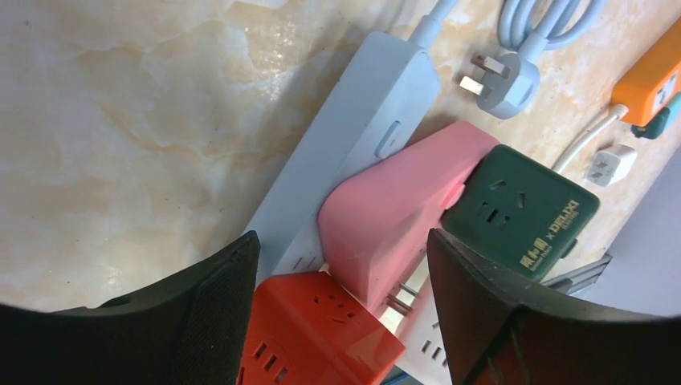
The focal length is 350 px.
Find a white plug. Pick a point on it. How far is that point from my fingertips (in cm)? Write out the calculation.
Where the fingertips would meet: pixel (346, 237), depth ≈ 14.9 cm
White plug: pixel (613, 160), depth ≈ 38.7 cm
Forward = object depth - fingertip depth = 38.7 - 14.9 = 23.8 cm
Right of the fingertips ≈ 30.2 cm
Down from the fingertips ≈ -5.6 cm
Total distance = √(forward² + right² + down²) = √(23.8² + 30.2² + (-5.6)²) = 38.9 cm
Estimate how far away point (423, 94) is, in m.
0.162
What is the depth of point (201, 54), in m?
0.129
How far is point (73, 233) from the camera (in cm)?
13.4
